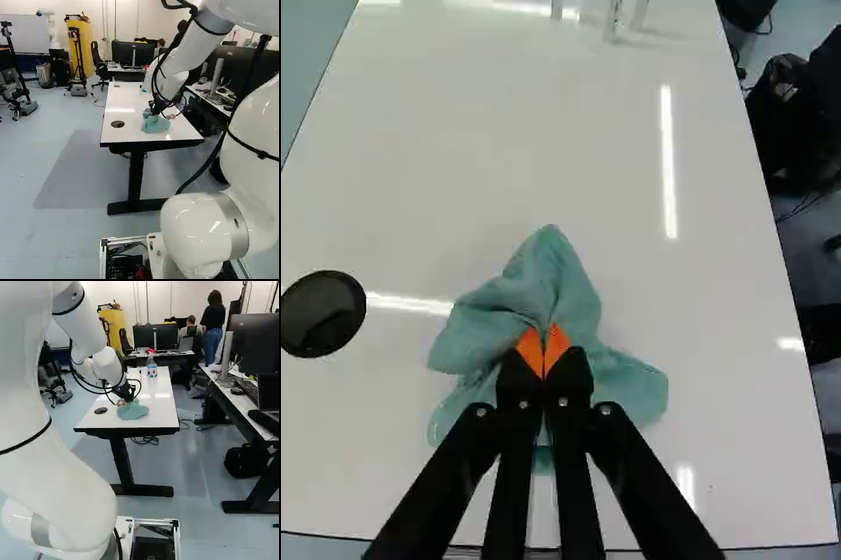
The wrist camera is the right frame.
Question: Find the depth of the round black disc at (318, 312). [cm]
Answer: 25.9 centimeters.

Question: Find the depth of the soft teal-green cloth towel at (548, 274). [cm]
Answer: 21.0 centimeters.

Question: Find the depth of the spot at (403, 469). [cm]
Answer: 22.4 centimeters.

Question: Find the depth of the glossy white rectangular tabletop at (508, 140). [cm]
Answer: 36.0 centimeters.

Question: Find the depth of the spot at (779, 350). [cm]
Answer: 30.4 centimeters.

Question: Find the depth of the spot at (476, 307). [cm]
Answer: 19.3 centimeters.

